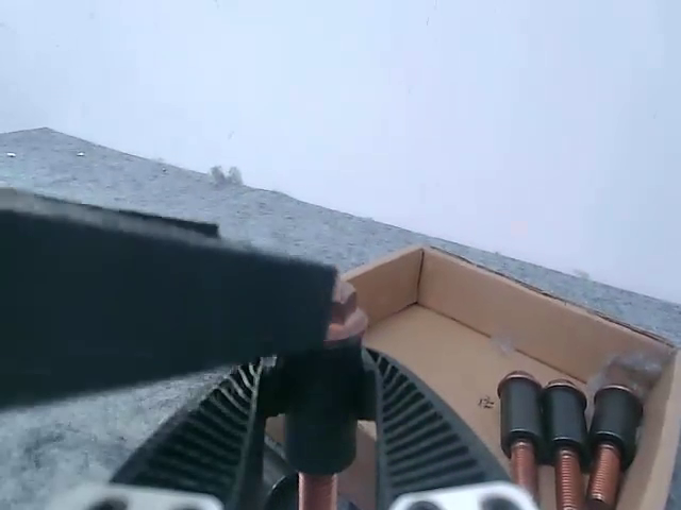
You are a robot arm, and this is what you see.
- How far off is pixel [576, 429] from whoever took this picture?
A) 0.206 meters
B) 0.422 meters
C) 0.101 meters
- A
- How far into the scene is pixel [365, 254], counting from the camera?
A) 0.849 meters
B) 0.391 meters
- B
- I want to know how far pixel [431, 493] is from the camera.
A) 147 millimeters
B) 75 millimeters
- B
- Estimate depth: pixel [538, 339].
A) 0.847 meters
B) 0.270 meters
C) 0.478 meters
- B
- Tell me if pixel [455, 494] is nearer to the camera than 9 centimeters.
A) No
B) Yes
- B
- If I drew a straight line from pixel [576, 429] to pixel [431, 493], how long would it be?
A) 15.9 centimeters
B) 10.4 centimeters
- A
